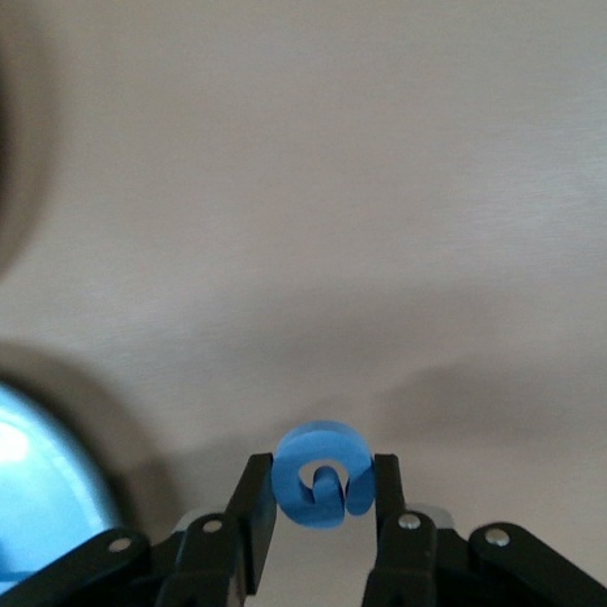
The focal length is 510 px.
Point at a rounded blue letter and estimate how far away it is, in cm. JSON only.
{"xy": [321, 474], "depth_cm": 15.1}
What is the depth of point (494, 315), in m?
0.203
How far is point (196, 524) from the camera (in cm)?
11.7
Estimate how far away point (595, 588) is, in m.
0.092
